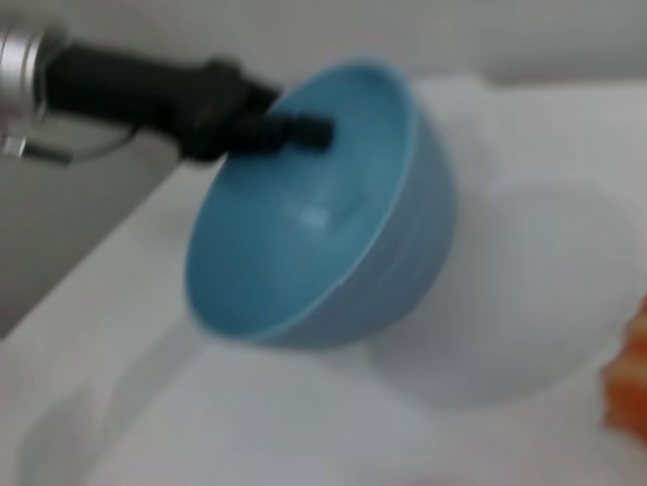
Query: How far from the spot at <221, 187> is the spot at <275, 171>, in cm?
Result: 4.4
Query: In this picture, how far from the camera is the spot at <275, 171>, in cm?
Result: 47.9
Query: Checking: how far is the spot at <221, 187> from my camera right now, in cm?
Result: 48.1
